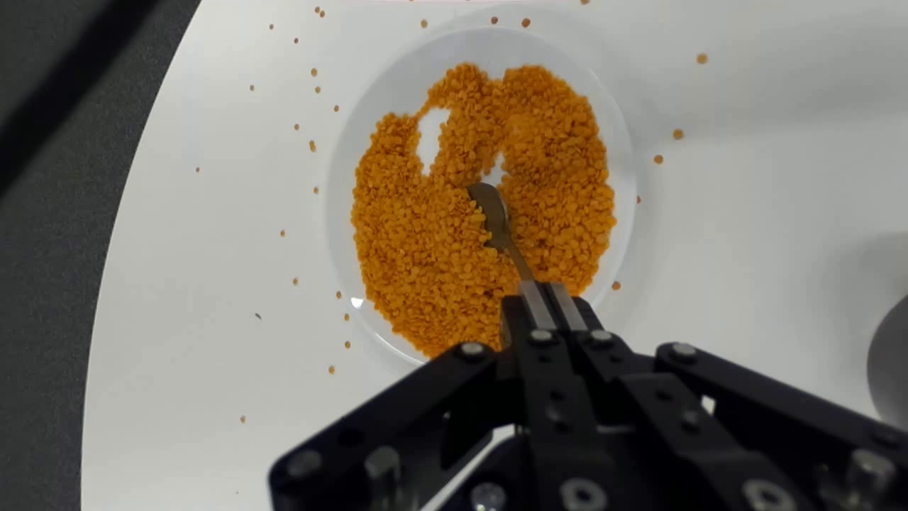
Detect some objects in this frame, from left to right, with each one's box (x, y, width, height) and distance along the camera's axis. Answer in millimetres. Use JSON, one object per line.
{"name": "white plate", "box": [325, 26, 312, 337], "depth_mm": 295}
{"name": "orange lentil", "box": [351, 63, 265, 294], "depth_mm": 279}

